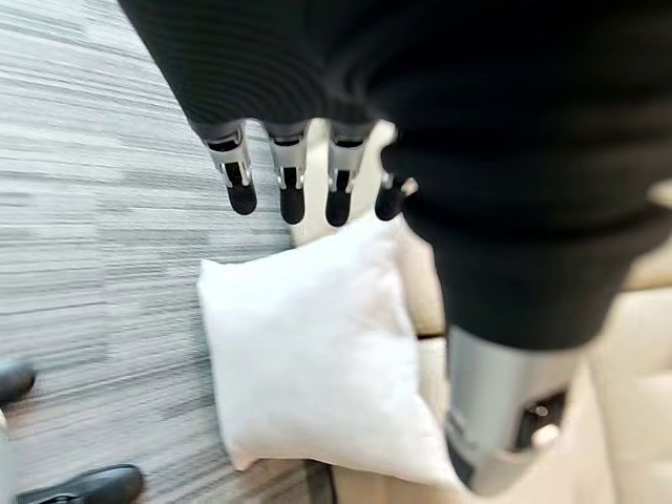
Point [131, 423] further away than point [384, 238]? yes
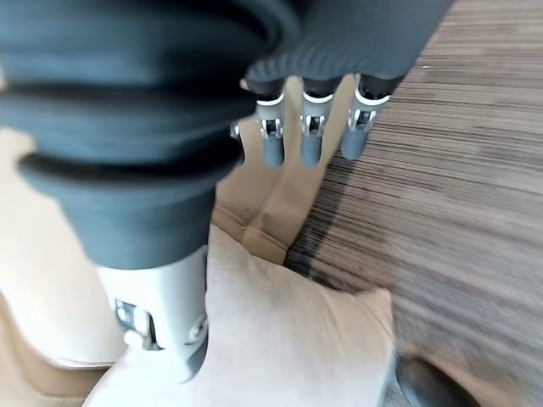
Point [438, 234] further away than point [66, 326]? yes
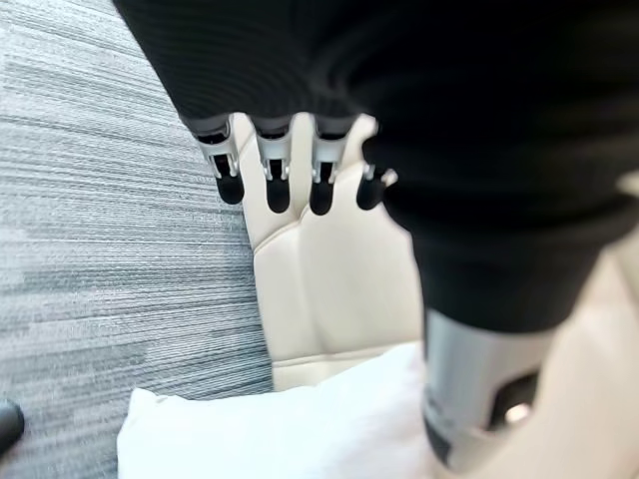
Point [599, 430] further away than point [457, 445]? yes
